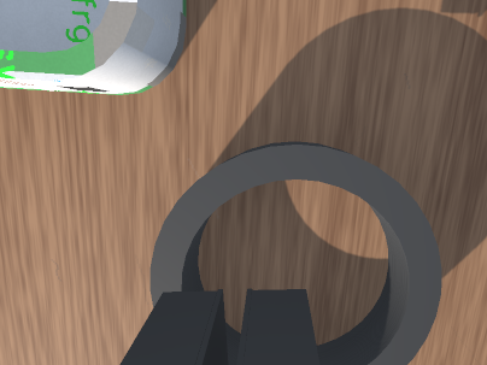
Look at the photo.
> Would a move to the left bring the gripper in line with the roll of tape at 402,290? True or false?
false
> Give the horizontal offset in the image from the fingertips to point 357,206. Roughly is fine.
right by 4 cm
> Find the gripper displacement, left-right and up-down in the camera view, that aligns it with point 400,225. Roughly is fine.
right by 5 cm, up by 2 cm
